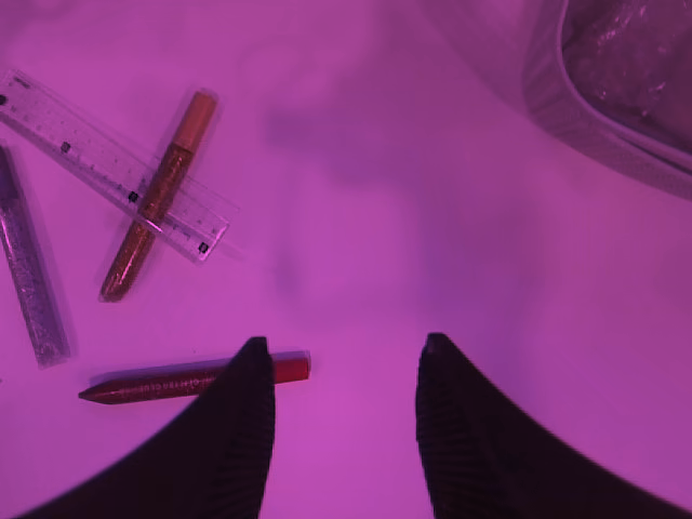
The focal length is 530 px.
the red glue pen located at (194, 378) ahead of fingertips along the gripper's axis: 14.6 centimetres
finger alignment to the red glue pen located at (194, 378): left by 8.2 centimetres / down by 12.5 centimetres
